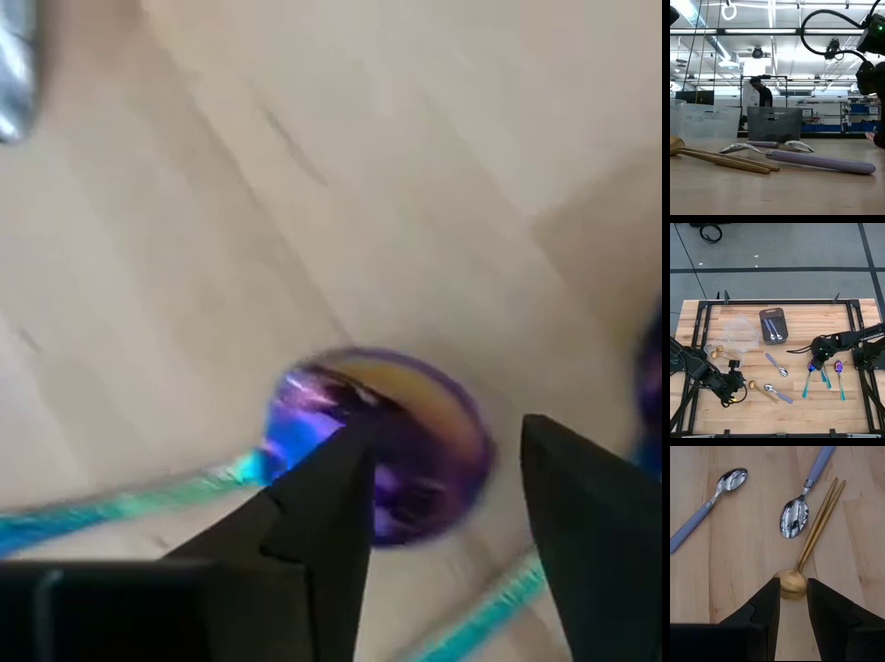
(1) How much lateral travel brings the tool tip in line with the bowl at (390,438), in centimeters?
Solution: left 1.2 centimeters
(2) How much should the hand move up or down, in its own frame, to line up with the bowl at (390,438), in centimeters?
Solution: down 0.4 centimeters
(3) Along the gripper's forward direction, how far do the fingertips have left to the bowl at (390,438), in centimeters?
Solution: 0.6 centimeters
